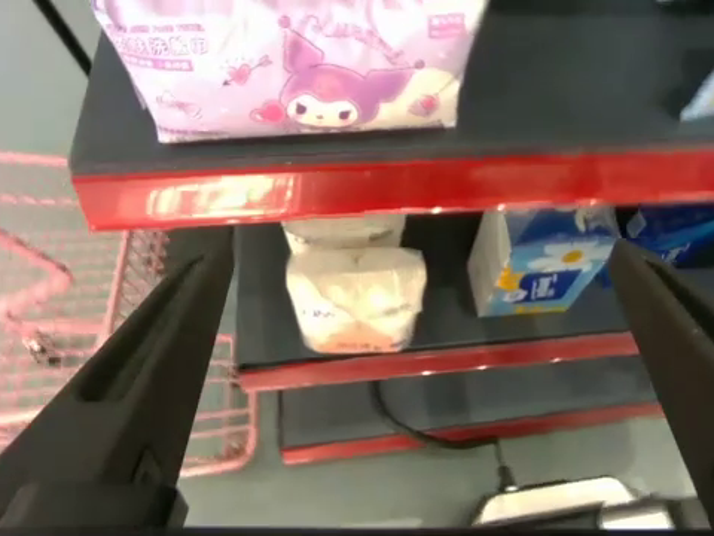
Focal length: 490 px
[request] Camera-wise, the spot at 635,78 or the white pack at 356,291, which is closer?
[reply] The spot at 635,78 sits closer.
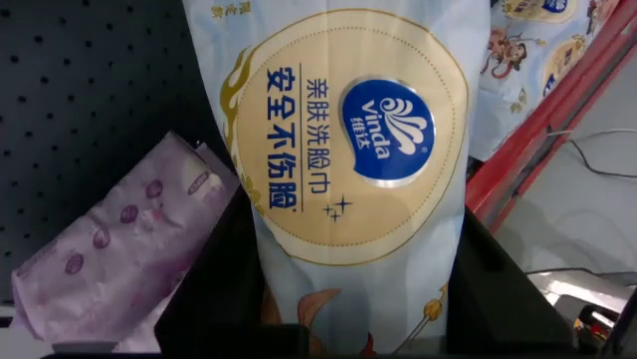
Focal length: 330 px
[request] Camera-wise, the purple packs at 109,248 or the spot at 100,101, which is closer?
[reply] The purple packs at 109,248 sits closer.
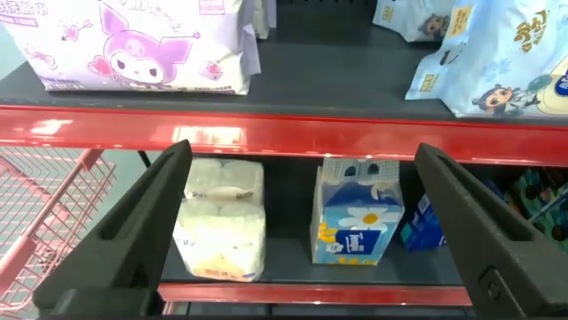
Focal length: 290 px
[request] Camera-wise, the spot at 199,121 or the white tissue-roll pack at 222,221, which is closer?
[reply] The spot at 199,121 sits closer.
